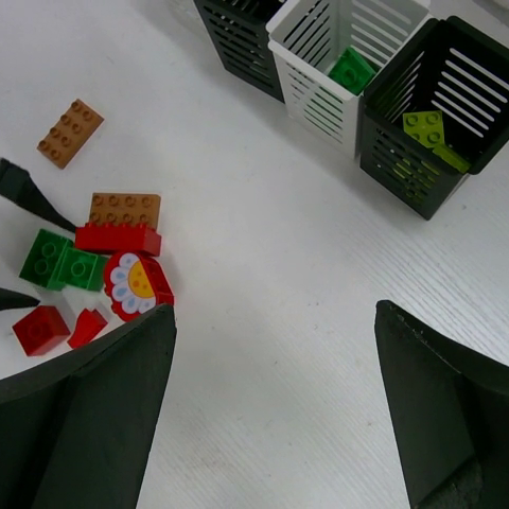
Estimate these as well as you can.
[request] Should an alarm that triggers when the green brick located at (349, 69) is right of the gripper in the camera view stay silent?
[reply] no
[request] Which of the gripper's sides, left or right, faces away from the green brick located at (349, 69) from the wrist camera's view?
[reply] left
